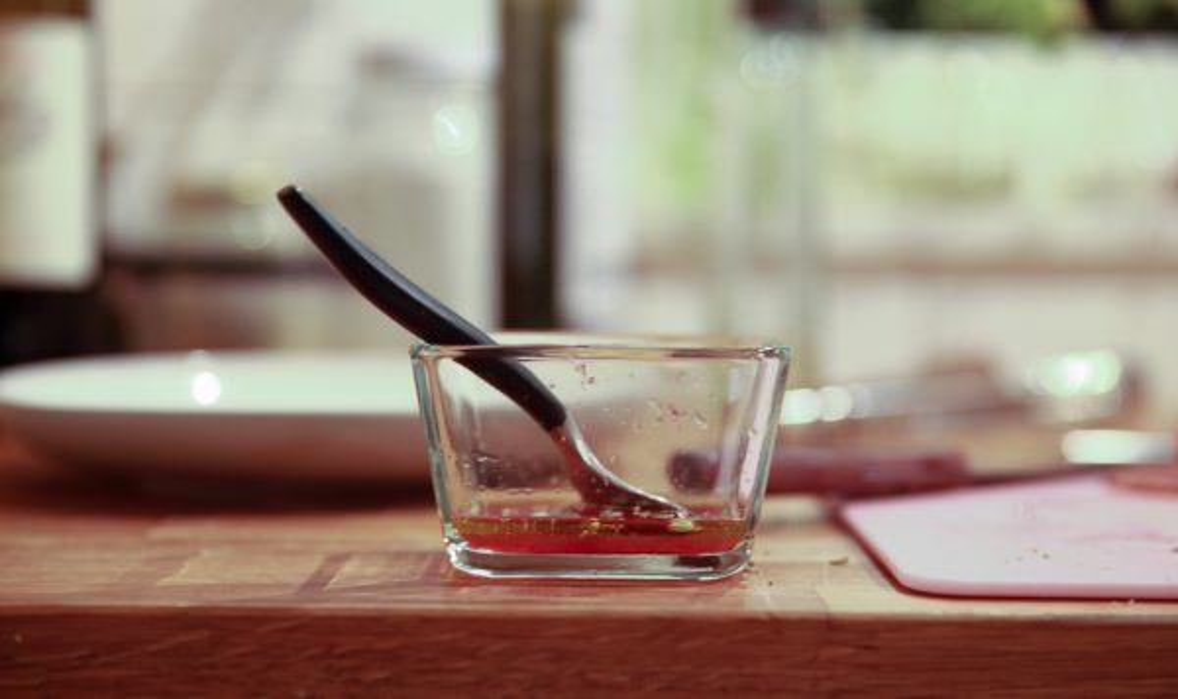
If I'm looking through this camera, how far away is the spoon? (in centimetres)
57.6 cm or so.
